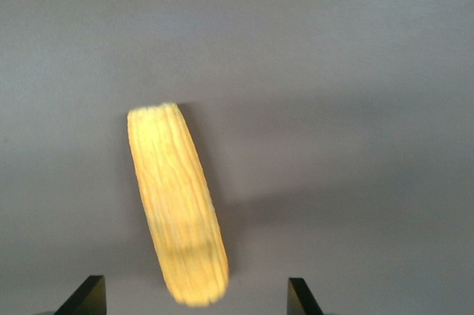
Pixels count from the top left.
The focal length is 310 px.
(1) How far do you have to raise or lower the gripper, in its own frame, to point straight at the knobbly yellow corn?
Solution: 3.7 cm up
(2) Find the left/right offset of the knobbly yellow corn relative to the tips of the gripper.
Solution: 1.9 cm to the left
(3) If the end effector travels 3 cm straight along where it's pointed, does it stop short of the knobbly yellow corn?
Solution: yes
